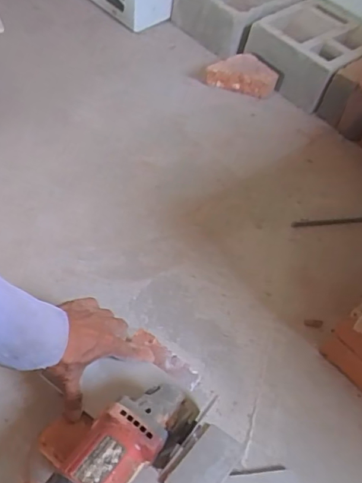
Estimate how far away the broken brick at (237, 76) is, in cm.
96.1
